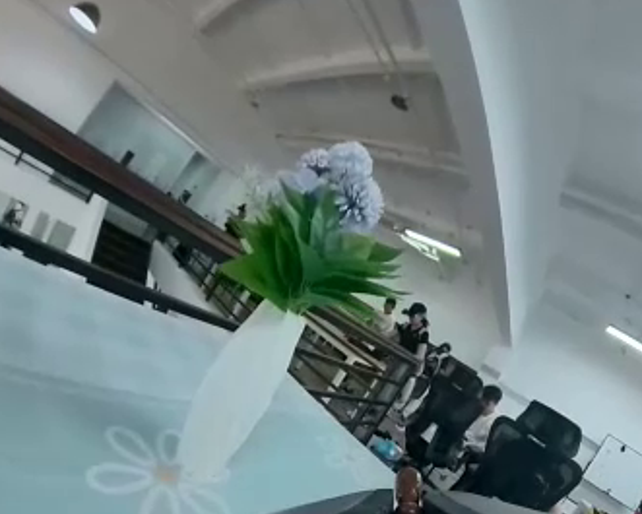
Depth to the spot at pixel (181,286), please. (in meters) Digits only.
4.442
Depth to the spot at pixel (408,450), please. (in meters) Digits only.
1.978
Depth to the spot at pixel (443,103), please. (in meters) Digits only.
3.066
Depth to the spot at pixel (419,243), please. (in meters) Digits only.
5.480
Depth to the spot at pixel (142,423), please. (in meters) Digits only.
0.310
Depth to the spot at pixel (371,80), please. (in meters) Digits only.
3.626
